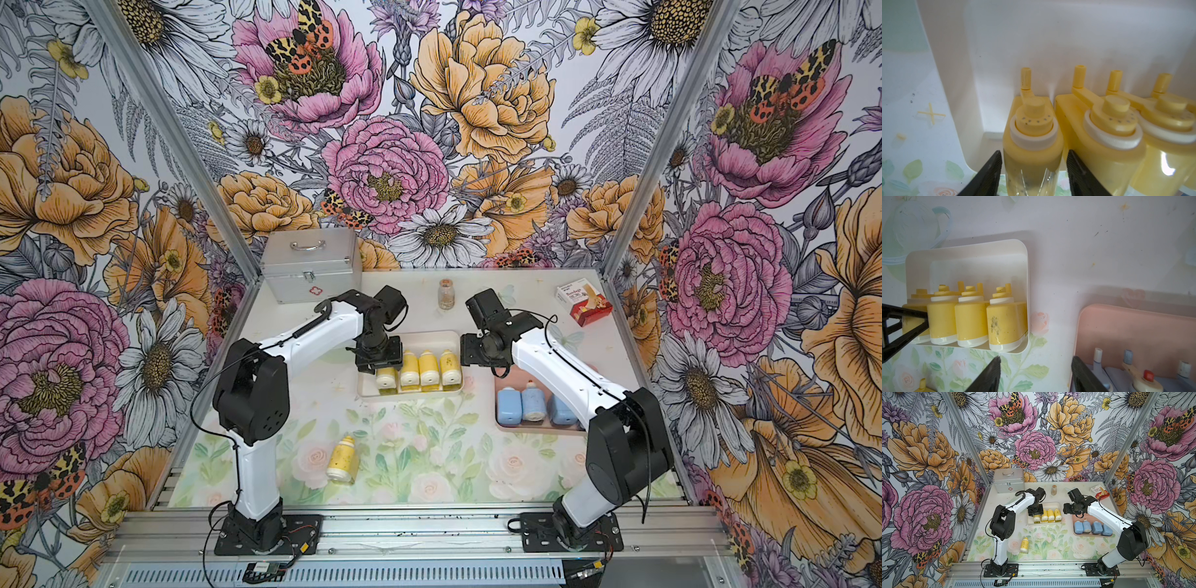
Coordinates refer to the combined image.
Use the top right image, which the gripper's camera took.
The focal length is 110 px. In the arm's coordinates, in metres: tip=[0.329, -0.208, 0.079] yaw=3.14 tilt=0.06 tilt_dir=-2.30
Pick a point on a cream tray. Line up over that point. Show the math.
Cream tray: at (1052, 42)
Spot straight below the gripper: (1035, 157)
Gap right in the picture: about 0.021 m
Gap up in the picture: about 0.085 m
Picture right, in the arm's axes = (cos(yaw), sin(yaw)) = (cos(3.14), sin(3.14)) = (-1.000, 0.002)
Picture up, in the arm's axes = (-sin(yaw), cos(yaw)) = (-0.002, -1.000)
Move = gap right * picture right + gap up * picture up = 0.021 * (-1.000, 0.002) + 0.085 * (-0.002, -1.000) = (-0.021, -0.085) m
Goal = tip + move = (0.329, -0.208) + (-0.021, -0.085) = (0.308, -0.293) m
Length of the move = sqrt((-0.021)^2 + (-0.085)^2) = 0.088 m
Lined up before the move (within 0.02 m)? 0.088 >= 0.02, so no
